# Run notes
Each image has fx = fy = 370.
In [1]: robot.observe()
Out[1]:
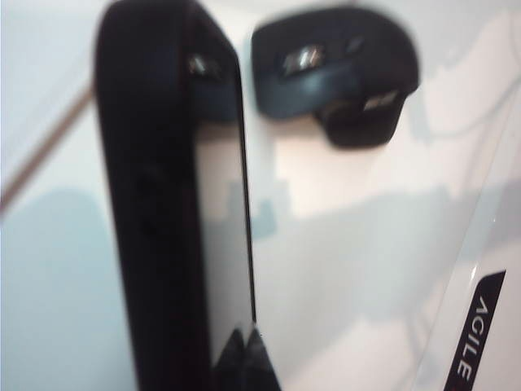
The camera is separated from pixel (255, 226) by 0.208 metres.
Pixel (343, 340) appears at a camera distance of 0.232 metres.
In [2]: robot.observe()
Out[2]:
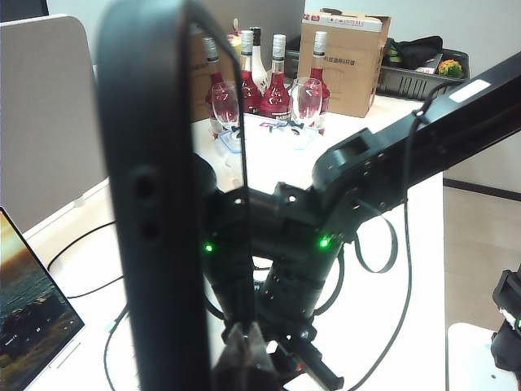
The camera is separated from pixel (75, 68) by 0.661 metres.
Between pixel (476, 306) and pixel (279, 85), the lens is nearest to pixel (279, 85).
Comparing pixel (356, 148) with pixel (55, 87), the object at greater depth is pixel (55, 87).
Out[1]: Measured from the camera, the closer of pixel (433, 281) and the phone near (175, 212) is the phone near (175, 212).
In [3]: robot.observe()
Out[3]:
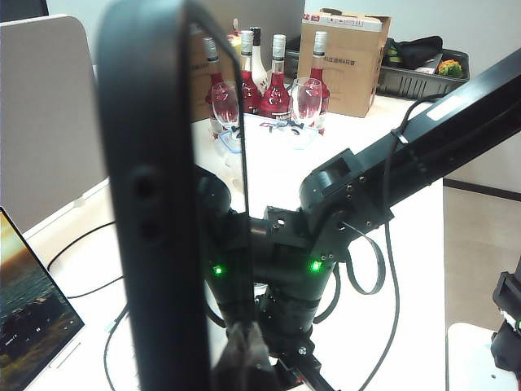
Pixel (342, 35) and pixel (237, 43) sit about 0.346 metres from each other.
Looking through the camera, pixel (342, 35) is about 1.136 metres away.
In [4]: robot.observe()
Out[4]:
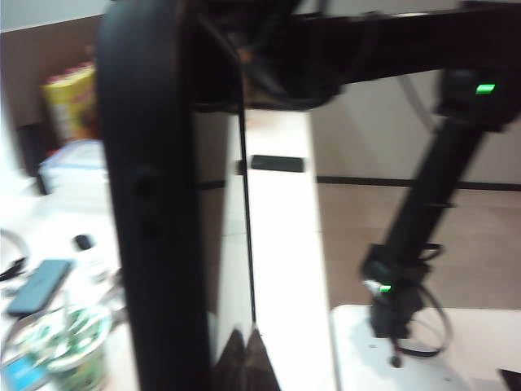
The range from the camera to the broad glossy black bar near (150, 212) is 0.066 metres.
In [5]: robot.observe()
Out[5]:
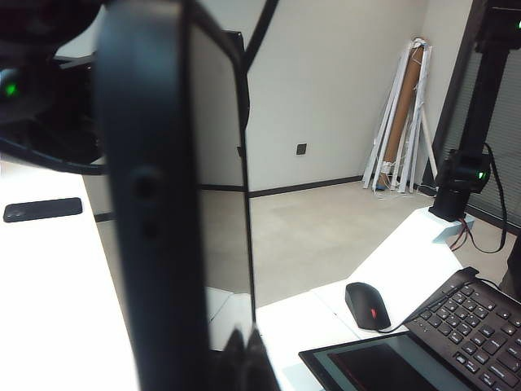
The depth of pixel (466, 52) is 3.269 metres.
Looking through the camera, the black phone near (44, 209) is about 0.918 metres away.
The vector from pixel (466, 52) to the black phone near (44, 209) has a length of 3.541 metres.
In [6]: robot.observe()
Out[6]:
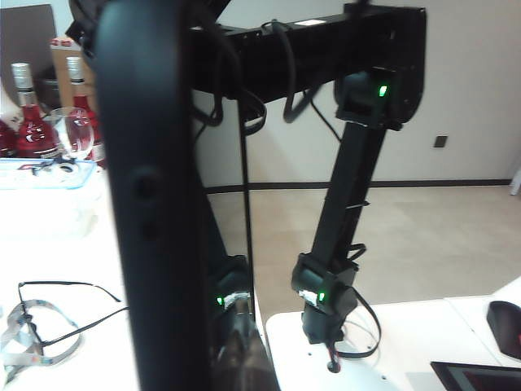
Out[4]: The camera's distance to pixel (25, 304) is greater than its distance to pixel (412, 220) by 0.099 metres.
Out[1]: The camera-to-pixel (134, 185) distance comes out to 0.063 metres.
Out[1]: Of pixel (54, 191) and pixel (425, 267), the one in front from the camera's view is pixel (54, 191).
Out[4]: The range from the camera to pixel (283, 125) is 1.380 metres.
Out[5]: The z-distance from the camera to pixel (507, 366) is 0.535 metres.
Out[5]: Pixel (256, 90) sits 2.813 metres from the camera.
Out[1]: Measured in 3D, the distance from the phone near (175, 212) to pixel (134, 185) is 0.008 metres.
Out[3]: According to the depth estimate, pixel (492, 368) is 0.499 metres from the camera.
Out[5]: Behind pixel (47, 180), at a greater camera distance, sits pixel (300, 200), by 2.118 metres.
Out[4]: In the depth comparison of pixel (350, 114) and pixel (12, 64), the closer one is pixel (12, 64).
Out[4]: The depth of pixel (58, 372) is 0.412 metres.
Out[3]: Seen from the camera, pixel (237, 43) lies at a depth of 1.000 metres.
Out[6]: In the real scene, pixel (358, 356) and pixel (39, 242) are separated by 0.613 metres, point to point.
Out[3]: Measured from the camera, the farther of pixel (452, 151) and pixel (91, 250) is pixel (91, 250).
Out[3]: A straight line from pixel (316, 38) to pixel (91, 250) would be 0.755 metres long.
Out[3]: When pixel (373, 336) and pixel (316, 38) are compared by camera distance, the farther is pixel (316, 38).
